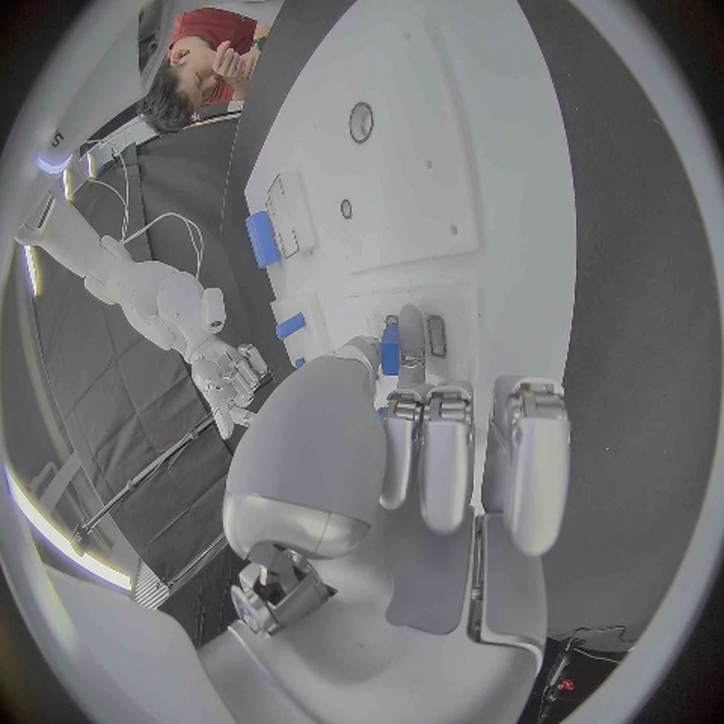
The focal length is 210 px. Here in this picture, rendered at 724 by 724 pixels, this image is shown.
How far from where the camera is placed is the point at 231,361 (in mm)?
296

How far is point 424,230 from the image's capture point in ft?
0.338

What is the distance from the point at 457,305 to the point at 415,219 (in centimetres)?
4.6

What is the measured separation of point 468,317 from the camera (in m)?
0.107

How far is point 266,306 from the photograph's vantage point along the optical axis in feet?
1.420

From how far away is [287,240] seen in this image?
195 mm

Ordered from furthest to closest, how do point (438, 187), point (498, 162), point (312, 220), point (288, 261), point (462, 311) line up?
1. point (288, 261)
2. point (312, 220)
3. point (462, 311)
4. point (438, 187)
5. point (498, 162)

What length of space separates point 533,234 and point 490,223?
2.2 centimetres

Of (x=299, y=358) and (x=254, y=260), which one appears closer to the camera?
(x=299, y=358)

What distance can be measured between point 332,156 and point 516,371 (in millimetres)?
175

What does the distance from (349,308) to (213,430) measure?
119.6 centimetres

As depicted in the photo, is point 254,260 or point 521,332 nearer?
point 521,332

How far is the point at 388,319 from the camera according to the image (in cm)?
15.0

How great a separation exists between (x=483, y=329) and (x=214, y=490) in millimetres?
1388

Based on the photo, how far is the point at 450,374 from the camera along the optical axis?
0.432ft

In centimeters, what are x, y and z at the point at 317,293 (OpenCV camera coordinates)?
(-5.4, -6.5, 23.1)

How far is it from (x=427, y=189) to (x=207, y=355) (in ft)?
1.126

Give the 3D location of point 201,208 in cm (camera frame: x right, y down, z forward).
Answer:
(-77.0, -58.8, 69.6)

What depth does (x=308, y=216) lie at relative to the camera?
181 mm

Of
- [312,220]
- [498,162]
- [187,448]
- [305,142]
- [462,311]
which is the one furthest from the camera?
[187,448]

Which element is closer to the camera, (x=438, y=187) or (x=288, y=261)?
(x=438, y=187)

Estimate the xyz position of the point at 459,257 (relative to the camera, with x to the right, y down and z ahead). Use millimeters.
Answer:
(54, -48, 102)

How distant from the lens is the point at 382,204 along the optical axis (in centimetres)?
11.5
